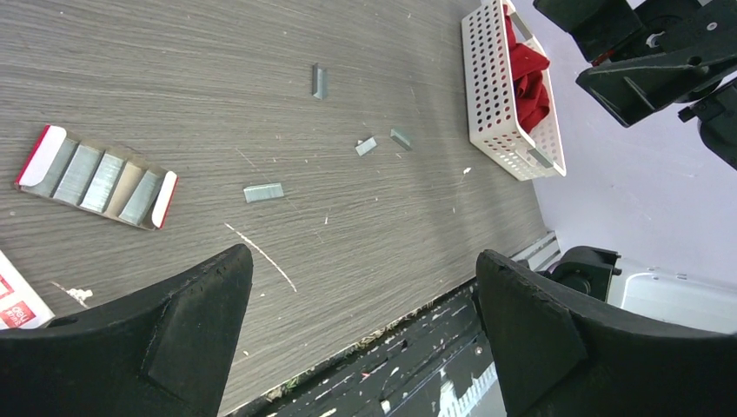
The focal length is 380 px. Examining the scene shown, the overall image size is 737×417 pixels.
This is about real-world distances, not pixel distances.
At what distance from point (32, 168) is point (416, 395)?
35.6 cm

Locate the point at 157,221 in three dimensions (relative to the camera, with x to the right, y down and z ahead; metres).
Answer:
(-0.130, 0.006, 0.230)

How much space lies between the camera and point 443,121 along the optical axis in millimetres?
552

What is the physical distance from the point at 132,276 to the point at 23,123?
0.10 metres

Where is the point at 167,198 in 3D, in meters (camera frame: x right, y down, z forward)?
(-0.129, -0.008, 0.239)

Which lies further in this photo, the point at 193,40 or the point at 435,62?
the point at 435,62

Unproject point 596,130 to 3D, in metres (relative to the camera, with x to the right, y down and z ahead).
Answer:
(0.440, -0.155, 0.717)

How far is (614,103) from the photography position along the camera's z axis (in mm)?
310

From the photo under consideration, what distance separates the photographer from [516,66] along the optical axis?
630mm

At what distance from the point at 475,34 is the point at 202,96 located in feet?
1.74

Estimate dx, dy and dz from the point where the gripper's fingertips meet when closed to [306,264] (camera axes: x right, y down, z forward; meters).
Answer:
(-0.050, 0.028, 0.170)

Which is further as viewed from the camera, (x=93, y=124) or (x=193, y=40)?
(x=193, y=40)

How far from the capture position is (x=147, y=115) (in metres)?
0.25

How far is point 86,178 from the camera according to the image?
21.8 centimetres

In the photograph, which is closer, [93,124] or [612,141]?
[93,124]

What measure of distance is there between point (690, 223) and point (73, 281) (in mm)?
849

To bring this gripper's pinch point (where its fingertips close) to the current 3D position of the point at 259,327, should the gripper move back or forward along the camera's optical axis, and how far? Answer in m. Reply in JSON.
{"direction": "forward", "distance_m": 0.128}

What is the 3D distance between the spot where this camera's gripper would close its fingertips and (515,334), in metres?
0.06

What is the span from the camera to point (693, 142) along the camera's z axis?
62.8 cm

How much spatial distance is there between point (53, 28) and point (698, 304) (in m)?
0.62

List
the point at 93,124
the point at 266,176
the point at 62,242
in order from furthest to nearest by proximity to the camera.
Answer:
the point at 266,176 → the point at 93,124 → the point at 62,242

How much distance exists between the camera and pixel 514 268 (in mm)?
115

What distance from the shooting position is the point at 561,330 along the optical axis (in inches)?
3.29

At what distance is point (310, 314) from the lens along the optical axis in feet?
1.02

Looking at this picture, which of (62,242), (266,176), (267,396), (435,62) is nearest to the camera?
(62,242)

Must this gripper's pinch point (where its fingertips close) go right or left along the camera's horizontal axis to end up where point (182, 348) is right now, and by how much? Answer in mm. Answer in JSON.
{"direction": "left", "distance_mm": 44}

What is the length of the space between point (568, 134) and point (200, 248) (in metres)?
0.74
